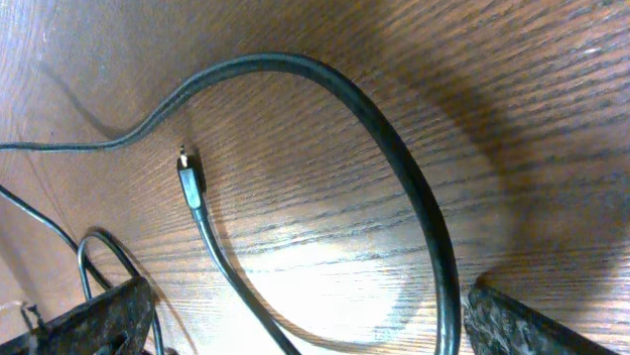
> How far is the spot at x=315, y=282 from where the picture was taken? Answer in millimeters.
Approx. 131 millimeters
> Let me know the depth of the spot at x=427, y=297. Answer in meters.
Approx. 0.102 meters
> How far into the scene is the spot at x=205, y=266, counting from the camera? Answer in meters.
Approx. 0.182 meters
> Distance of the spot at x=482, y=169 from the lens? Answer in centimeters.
Approx. 7.8 centimeters
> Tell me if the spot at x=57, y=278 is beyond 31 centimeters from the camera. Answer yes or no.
Yes
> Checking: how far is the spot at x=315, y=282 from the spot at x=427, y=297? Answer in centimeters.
Approx. 4.6 centimeters
